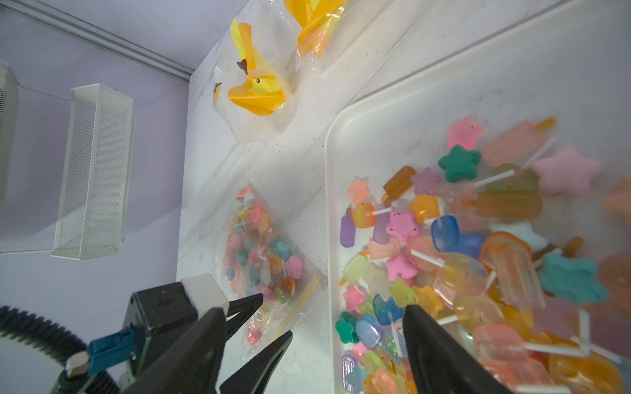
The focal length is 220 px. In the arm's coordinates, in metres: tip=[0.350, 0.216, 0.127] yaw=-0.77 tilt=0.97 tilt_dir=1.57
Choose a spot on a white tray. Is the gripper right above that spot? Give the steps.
White tray: at (555, 67)
Going straight down, the gripper lands at: (403, 285)
Error right in the image ≈ 0.089 m
Error up in the image ≈ 0.121 m
Image right, in the arm's axes = (cos(yaw), sin(yaw)) = (cos(-0.77), sin(-0.77)) = (0.718, -0.696)
Image up, in the arm's axes = (-sin(yaw), cos(yaw)) = (0.696, 0.718)
Move = error right * image right + error up * image up = 0.089 * (0.718, -0.696) + 0.121 * (0.696, 0.718) = (0.148, 0.025) m
Target = tip + move = (0.350, 0.216) + (0.148, 0.025) = (0.498, 0.241) m
Length of the move = sqrt(0.148^2 + 0.025^2) = 0.150 m
Lined up (within 0.02 m)? 0.150 >= 0.02, so no
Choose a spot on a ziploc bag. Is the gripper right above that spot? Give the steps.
Ziploc bag: at (266, 267)
Going straight down, the gripper lands at: (403, 285)
Error right in the image ≈ -0.179 m
Error up in the image ≈ -0.008 m (measured parallel to the ground, though from here the point appears above the landing spot)
Image right, in the arm's axes = (cos(yaw), sin(yaw)) = (cos(-0.77), sin(-0.77)) = (0.718, -0.696)
Image up, in the arm's axes = (-sin(yaw), cos(yaw)) = (0.696, 0.718)
Move = error right * image right + error up * image up = -0.179 * (0.718, -0.696) + (-0.008) * (0.696, 0.718) = (-0.134, 0.119) m
Target = tip + move = (0.350, 0.216) + (-0.134, 0.119) = (0.216, 0.335) m
Length of the move = sqrt((-0.134)^2 + 0.119^2) = 0.179 m
Lined up (within 0.02 m)? 0.179 >= 0.02, so no
